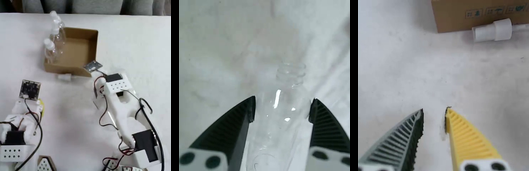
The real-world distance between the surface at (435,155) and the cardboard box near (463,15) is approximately 0.156 m.
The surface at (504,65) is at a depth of 0.192 m.
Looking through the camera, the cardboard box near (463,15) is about 0.187 m away.
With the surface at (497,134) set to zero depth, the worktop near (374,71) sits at 0.040 m.
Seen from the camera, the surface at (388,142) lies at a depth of 0.091 m.
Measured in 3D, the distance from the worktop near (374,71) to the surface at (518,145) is 0.185 m.
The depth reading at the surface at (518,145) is 0.160 m.
